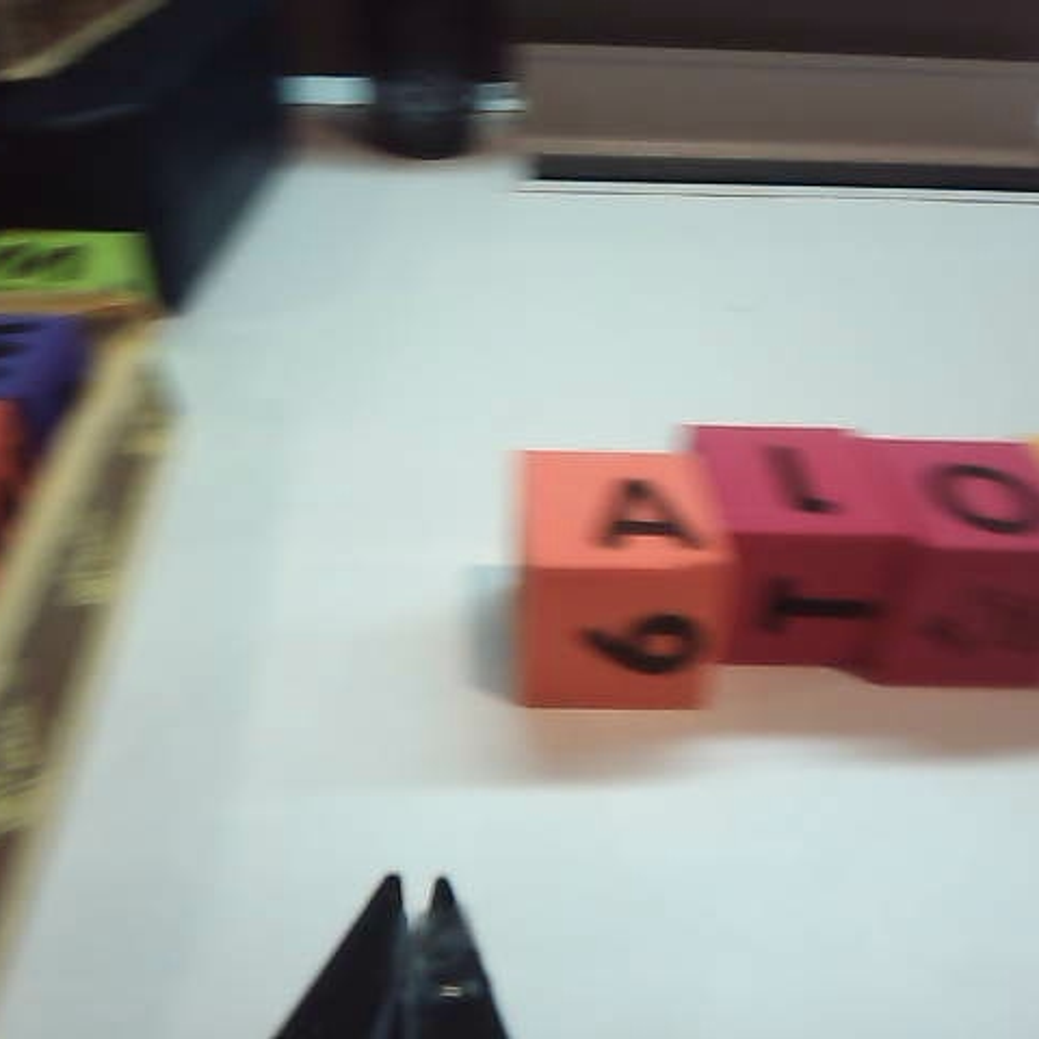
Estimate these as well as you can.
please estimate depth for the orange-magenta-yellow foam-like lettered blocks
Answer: approximately 24.0 cm
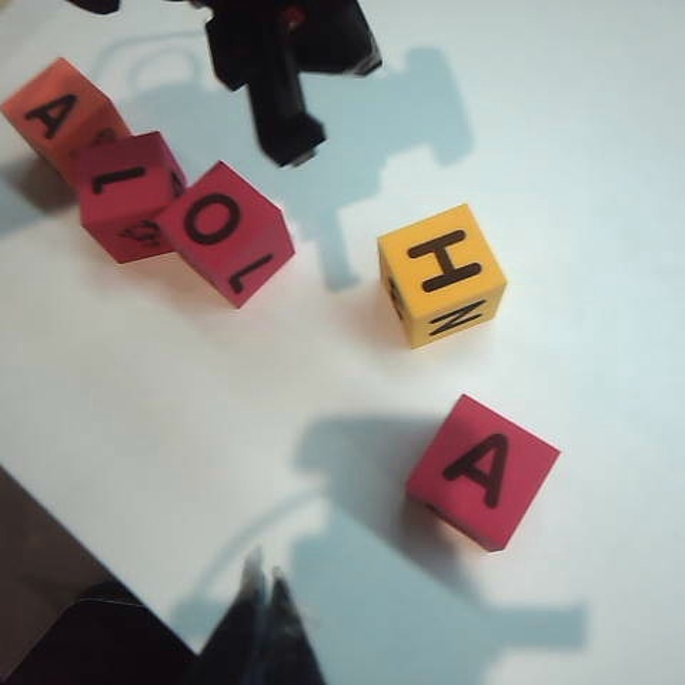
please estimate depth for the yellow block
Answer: approximately 32.5 cm
